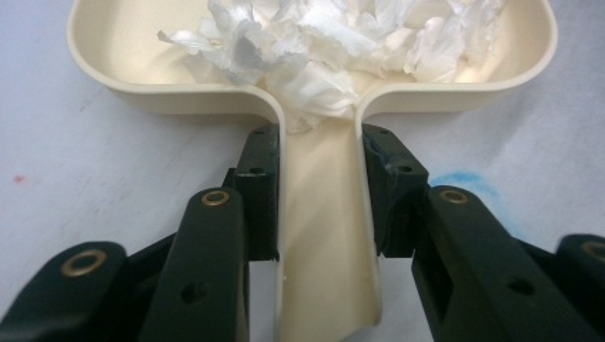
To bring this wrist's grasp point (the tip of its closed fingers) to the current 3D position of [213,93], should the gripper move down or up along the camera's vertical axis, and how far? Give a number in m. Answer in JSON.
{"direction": "up", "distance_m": 0.018}

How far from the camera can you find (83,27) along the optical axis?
0.103 metres

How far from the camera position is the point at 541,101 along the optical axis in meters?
0.134

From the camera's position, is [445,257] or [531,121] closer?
[445,257]

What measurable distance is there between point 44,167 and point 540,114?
209 millimetres

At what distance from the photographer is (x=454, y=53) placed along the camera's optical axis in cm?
10.4

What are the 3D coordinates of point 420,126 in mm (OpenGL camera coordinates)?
(50, 19, -131)

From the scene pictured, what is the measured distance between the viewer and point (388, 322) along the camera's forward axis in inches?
4.53

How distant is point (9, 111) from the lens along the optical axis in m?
0.129

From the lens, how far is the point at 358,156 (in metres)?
0.093

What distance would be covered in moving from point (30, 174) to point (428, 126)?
0.540 feet

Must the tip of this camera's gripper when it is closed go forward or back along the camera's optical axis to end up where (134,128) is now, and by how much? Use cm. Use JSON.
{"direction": "forward", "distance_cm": 2.1}

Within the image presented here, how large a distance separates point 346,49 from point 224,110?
0.043 m

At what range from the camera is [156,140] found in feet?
0.420

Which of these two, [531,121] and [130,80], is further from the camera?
[531,121]

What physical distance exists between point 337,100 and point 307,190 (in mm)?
29

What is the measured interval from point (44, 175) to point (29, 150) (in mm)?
13

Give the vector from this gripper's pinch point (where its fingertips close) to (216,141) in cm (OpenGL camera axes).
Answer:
(-4.1, 0.8, -2.1)

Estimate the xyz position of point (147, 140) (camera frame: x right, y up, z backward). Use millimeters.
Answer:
(-64, 13, -128)

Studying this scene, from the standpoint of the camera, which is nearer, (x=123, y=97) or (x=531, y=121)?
(x=123, y=97)

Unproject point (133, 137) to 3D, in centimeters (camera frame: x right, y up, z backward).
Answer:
(-7.0, 1.4, -12.8)

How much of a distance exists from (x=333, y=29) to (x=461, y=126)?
0.242 ft

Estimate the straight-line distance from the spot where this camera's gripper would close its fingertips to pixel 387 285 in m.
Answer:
0.056

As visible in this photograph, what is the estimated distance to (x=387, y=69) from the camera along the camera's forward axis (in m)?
0.103

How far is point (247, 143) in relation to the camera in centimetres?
8.9

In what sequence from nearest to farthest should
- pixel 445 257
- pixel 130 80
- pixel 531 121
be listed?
pixel 445 257 → pixel 130 80 → pixel 531 121

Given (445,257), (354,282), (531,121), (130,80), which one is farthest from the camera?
(531,121)
